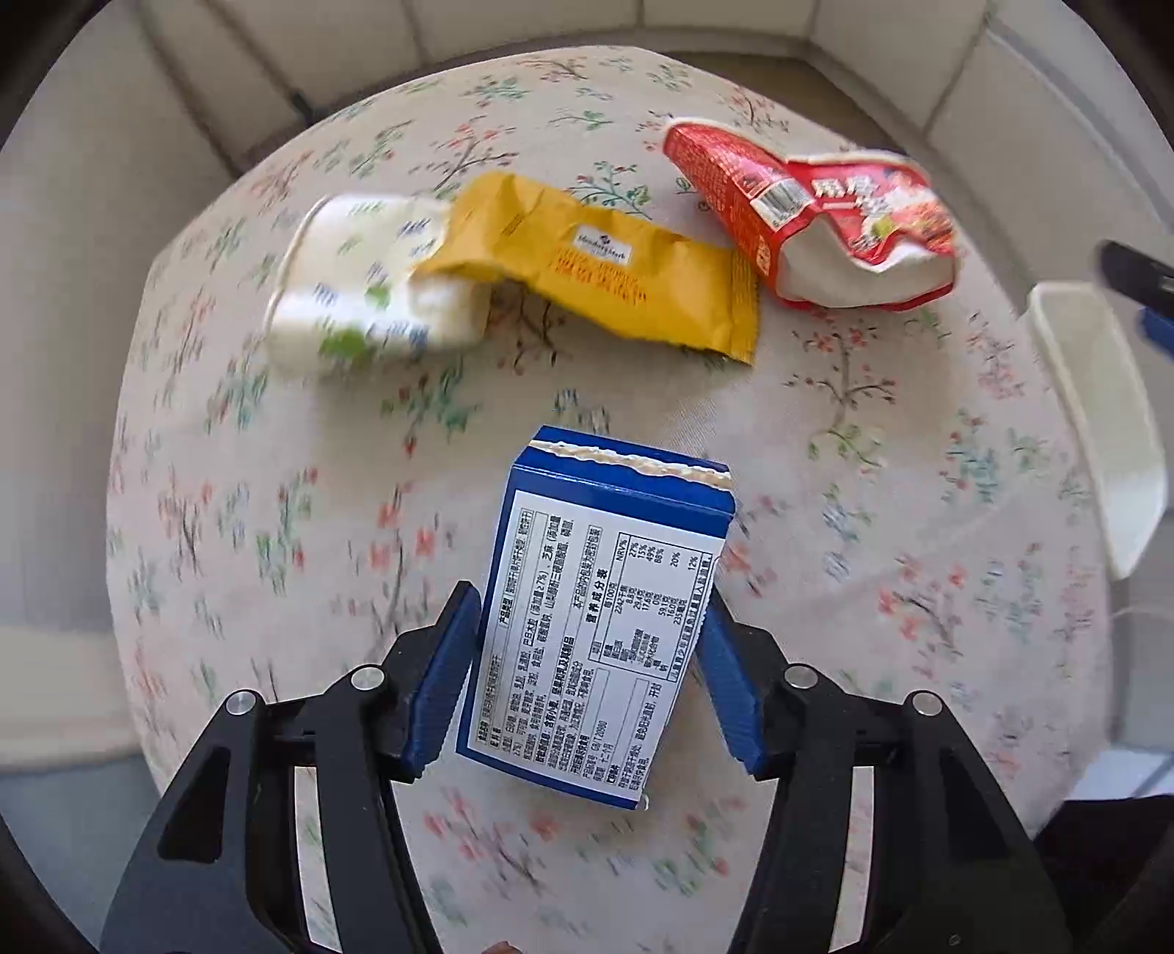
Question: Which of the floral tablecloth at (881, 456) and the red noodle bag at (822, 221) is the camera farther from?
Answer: the floral tablecloth

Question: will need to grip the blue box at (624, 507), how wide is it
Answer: around 5.1 cm

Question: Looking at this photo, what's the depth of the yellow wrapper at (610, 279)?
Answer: around 15.7 cm

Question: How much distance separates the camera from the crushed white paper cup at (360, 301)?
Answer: around 14.4 cm

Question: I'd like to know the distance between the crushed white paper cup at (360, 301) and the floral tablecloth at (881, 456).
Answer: around 21.3 cm

